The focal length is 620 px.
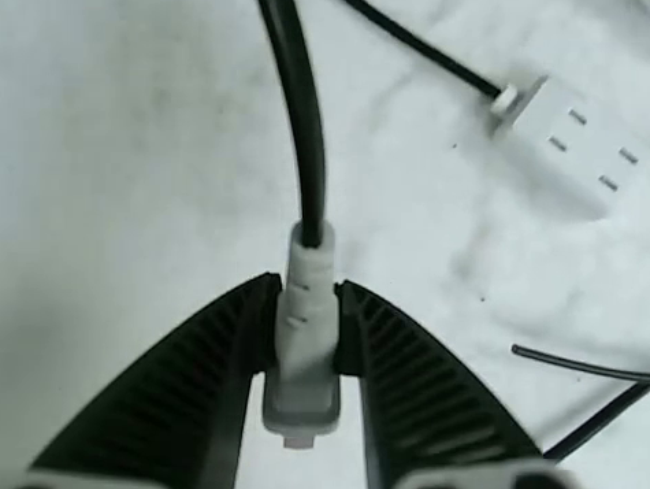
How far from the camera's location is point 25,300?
0.220 metres

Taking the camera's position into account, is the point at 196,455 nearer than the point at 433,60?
Yes

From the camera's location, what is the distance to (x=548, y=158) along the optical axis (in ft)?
0.698

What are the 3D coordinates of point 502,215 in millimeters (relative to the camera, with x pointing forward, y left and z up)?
(231, -66, 11)

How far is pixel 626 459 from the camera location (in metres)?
0.229

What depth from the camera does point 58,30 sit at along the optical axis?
22.6cm

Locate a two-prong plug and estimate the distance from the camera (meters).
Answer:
[301,360], 0.123 meters

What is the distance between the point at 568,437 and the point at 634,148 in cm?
10.2

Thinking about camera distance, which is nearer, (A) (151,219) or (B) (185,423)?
(B) (185,423)

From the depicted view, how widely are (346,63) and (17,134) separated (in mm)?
123

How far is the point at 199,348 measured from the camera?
109 millimetres

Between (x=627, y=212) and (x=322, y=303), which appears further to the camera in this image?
(x=627, y=212)

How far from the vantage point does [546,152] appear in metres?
0.212

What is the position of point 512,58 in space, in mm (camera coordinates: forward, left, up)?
(234, -71, 71)

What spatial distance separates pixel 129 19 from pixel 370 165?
10.5 cm

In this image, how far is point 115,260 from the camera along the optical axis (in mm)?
222

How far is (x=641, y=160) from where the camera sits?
21.2cm

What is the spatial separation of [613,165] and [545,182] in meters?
0.025
